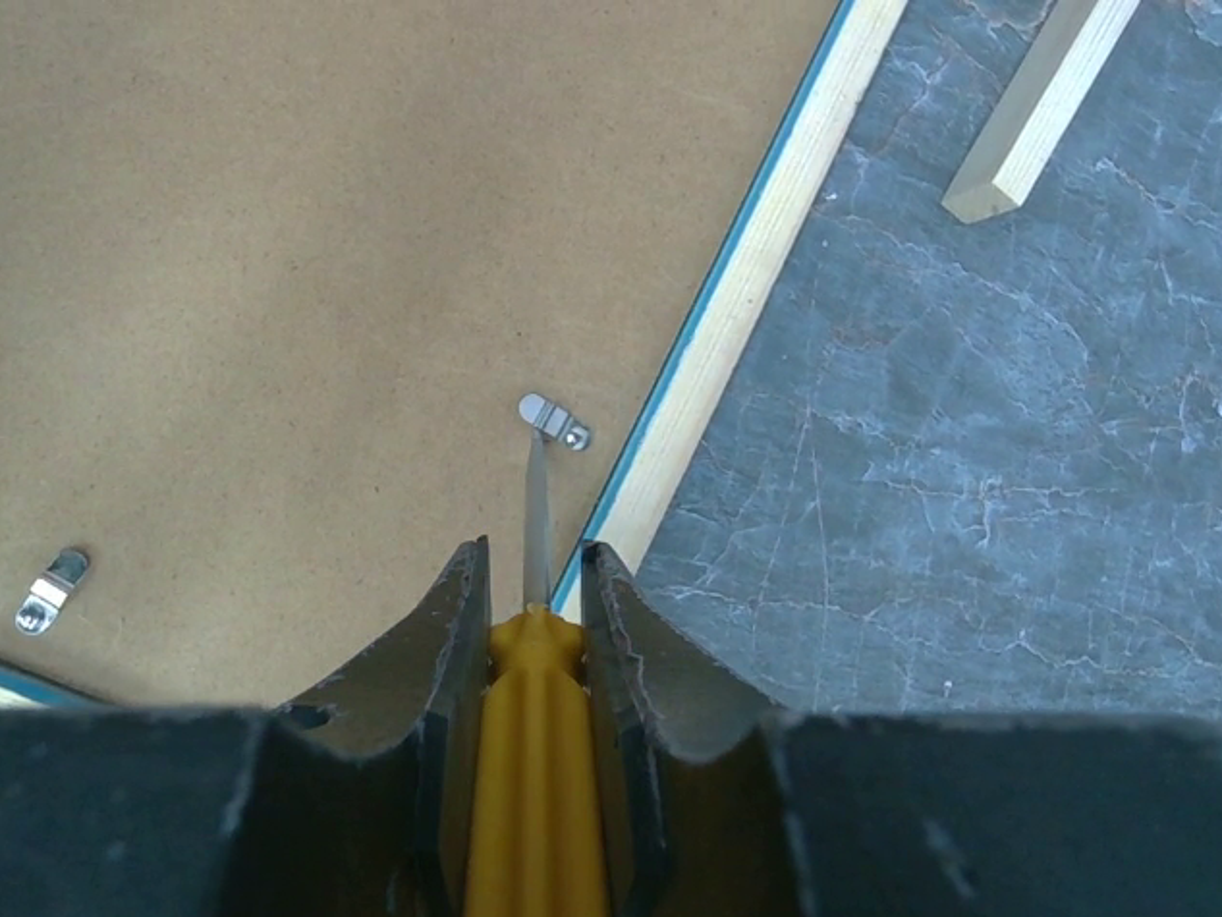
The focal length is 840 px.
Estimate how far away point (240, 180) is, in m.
0.207
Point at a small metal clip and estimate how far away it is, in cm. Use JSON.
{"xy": [55, 587], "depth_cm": 19.7}
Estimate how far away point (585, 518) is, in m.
0.230
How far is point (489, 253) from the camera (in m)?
0.221
